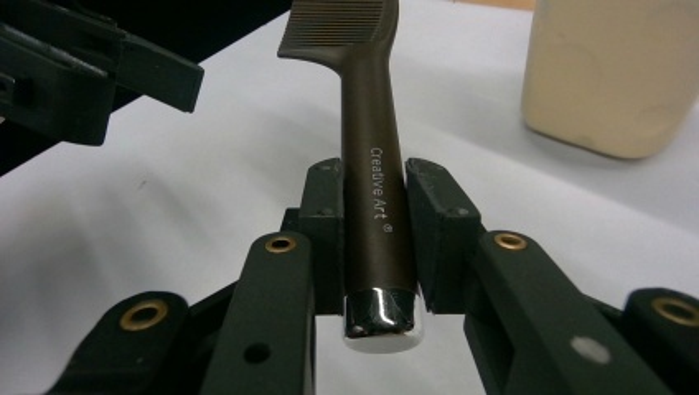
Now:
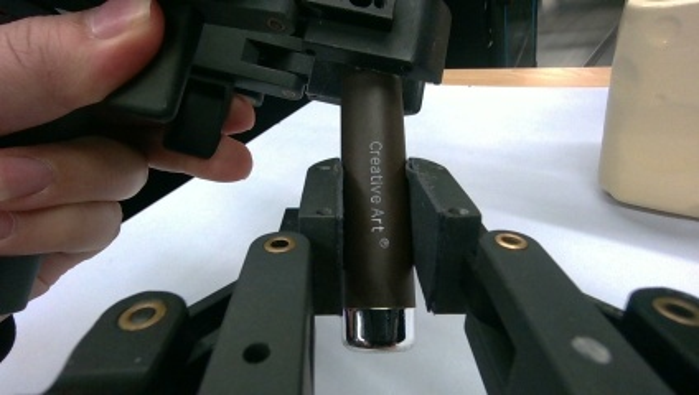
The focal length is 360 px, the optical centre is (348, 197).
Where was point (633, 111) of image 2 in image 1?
[542, 46]
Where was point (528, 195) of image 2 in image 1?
[464, 116]
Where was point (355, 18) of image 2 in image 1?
moved
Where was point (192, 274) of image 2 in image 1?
[172, 160]
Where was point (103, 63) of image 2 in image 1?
out of view
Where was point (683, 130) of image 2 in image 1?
[575, 68]
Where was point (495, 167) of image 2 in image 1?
[447, 88]
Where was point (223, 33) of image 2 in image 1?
out of view
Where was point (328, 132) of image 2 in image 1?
hidden
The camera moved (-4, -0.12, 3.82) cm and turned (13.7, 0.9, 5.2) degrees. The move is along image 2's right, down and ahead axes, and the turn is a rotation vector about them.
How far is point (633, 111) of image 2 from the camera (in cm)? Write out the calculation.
Match in image 1: (542, 46)
Lens distortion: small
Corrected for the turn = (542, 46) rotated by (-13.7, -0.9, -5.2) degrees = (512, 125)
Shift in x = 512 − 633 = -121 px
Pixels from centre = 512 − 348 = 164 px
Depth = (focal length × move right − pixels from centre × move ahead) / shift = (360 × (-4) − 164 × 3.82) / (-121) = (-1440 − 626.48) / (-121) = -2066.48 / (-121) = 17.1 cm
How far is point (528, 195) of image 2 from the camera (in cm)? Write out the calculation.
Match in image 1: (464, 116)
Lens distortion: small
Corrected for the turn = (464, 116) rotated by (-13.7, -0.9, -5.2) degrees = (451, 194)
Shift in x = 451 − 528 = -77 px
Pixels from centre = 451 − 348 = 103 px
Depth = (focal length × move right − pixels from centre × move ahead) / shift = (360 × (-4) − 103 × 3.82) / (-77) = (-1440 − 393.46) / (-77) = -1833.46 / (-77) = 23.8 cm
